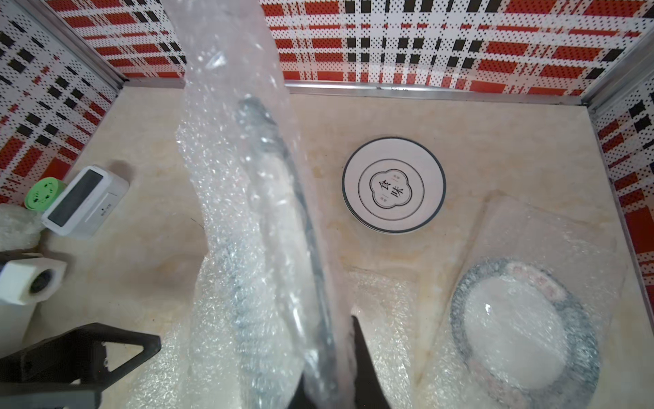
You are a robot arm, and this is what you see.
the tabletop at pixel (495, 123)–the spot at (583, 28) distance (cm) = 17.8
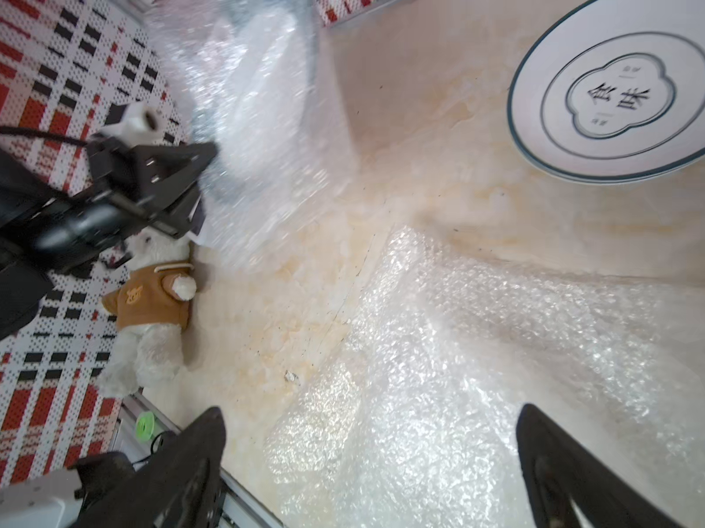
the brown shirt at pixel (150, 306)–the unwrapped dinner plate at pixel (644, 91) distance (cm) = 73.2
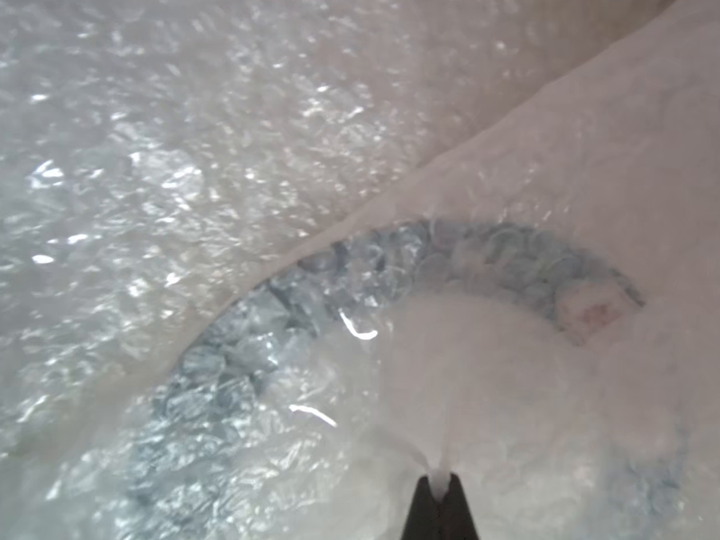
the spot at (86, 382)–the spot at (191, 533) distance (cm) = 5.5
